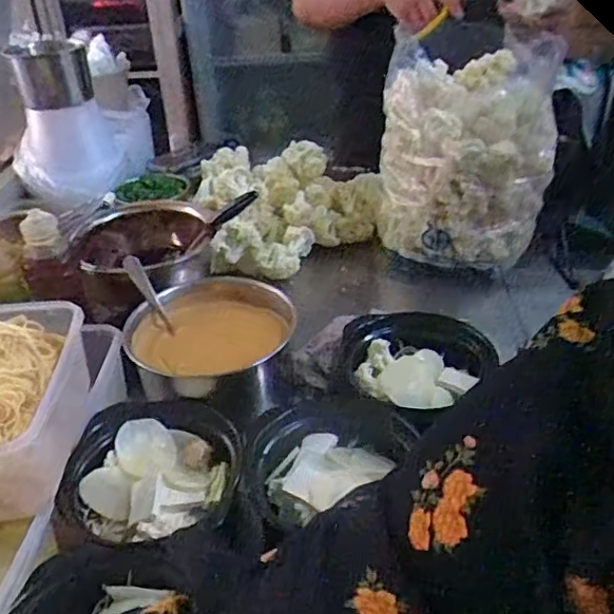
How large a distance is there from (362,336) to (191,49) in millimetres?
1853

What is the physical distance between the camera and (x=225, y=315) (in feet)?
2.655

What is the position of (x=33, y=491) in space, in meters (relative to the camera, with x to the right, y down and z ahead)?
(-0.234, 0.157, 0.539)

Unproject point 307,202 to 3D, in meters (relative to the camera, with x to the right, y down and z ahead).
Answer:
(0.001, -0.178, 1.070)

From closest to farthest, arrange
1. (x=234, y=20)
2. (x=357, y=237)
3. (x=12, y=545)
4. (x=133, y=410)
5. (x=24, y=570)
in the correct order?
(x=24, y=570), (x=12, y=545), (x=133, y=410), (x=357, y=237), (x=234, y=20)

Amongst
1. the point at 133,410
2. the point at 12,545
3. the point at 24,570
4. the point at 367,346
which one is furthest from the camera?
the point at 367,346

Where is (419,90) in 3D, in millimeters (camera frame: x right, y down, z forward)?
(167, -322, 937)

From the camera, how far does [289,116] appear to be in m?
2.630

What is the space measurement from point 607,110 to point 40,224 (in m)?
2.255

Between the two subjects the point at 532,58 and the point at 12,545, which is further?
the point at 532,58

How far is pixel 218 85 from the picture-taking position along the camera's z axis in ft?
8.073

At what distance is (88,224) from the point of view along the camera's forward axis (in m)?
0.999

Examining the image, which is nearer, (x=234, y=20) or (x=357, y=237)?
(x=357, y=237)

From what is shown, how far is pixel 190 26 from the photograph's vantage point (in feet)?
7.214

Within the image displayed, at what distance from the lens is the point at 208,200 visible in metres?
1.092

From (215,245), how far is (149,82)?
171.9 cm

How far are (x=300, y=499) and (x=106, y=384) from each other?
0.887ft

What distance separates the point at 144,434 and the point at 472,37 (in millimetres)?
767

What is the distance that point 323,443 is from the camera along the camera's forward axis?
0.654 m

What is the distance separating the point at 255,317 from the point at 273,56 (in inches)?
64.01

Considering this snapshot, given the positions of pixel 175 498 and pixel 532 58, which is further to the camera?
pixel 532 58

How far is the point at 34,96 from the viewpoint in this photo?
1.044m

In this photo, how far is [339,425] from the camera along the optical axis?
0.660 m
